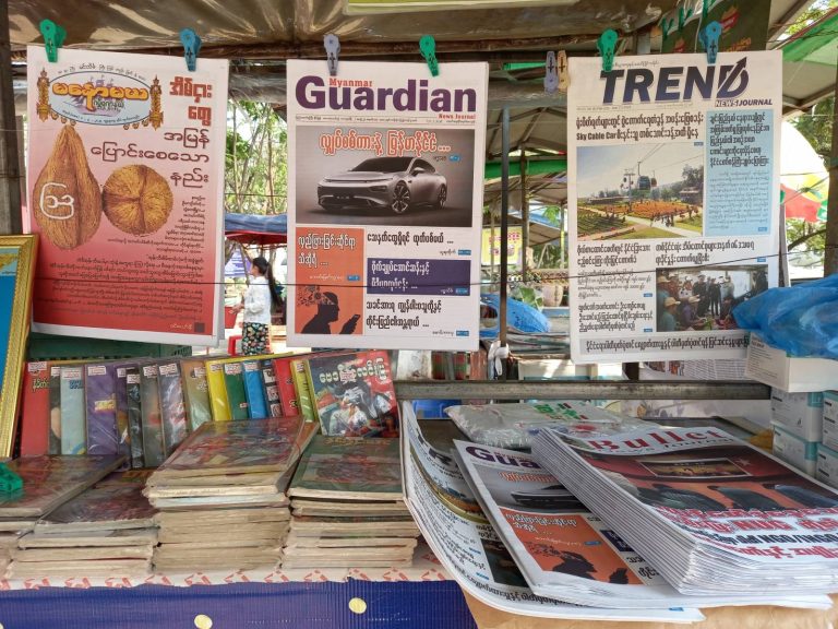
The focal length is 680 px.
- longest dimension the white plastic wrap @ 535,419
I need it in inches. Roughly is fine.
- 13 inches
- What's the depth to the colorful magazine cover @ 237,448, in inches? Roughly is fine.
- 36 inches
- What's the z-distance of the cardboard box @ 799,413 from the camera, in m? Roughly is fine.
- 0.93 metres
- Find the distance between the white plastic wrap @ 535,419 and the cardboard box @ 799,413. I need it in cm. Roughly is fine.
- 40 centimetres
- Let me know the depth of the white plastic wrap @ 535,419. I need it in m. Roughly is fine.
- 1.17 metres
